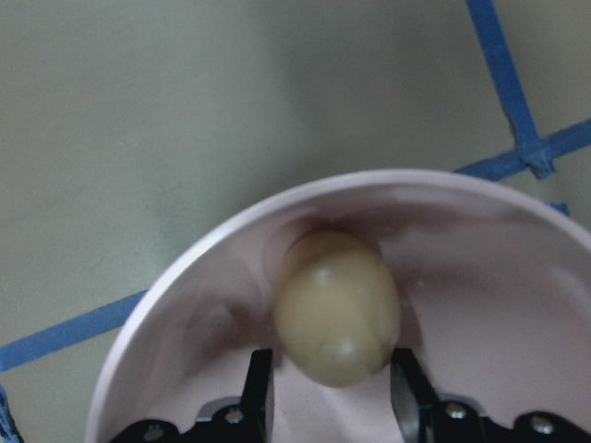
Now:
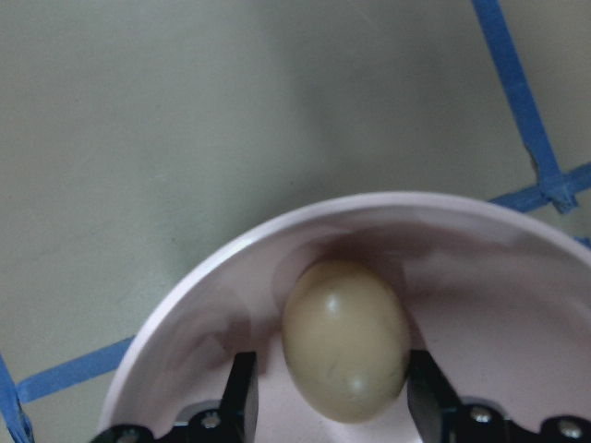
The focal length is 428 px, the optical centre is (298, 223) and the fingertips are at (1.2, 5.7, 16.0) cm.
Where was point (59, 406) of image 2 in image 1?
[34, 375]
